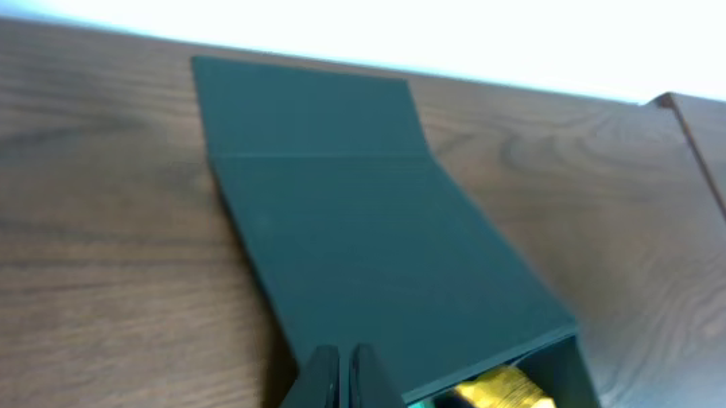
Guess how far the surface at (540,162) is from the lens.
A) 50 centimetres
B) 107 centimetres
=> A
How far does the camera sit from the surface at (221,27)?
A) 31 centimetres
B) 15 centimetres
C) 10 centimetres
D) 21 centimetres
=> A
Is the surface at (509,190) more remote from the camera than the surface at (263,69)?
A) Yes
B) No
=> A
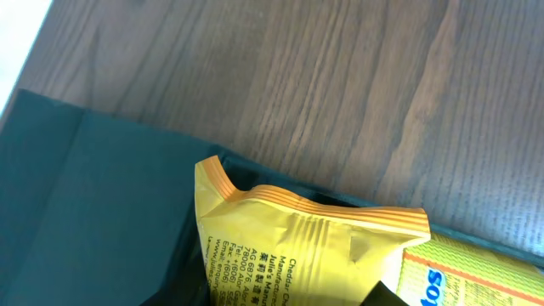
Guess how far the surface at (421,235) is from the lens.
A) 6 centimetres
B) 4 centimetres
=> A
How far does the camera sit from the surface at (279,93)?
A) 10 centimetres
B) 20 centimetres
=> B
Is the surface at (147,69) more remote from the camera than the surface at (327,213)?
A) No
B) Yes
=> B
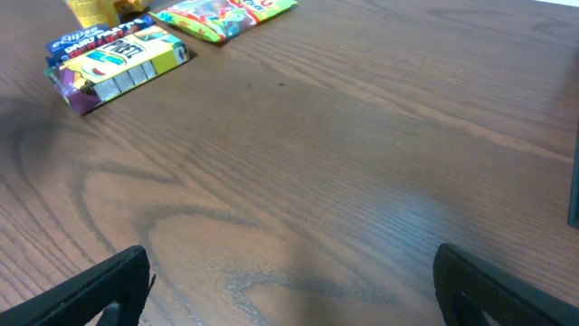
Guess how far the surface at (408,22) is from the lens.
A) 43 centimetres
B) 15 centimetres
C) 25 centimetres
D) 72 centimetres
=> A
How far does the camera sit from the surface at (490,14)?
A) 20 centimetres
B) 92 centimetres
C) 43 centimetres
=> C
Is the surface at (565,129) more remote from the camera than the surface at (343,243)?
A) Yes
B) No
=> A
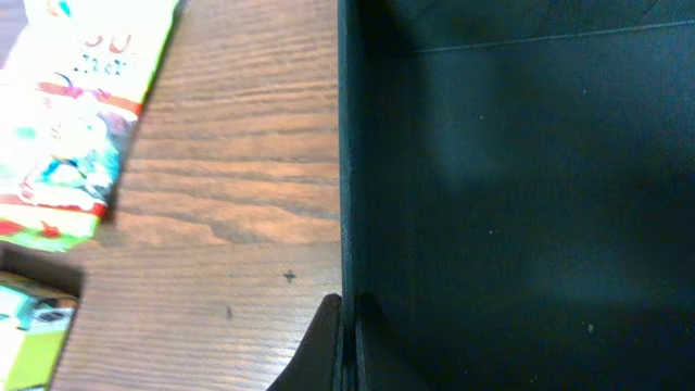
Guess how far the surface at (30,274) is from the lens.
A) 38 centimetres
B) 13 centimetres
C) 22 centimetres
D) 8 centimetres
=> C
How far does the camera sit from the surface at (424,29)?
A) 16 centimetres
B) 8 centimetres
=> A
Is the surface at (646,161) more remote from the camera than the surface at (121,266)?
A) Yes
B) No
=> B
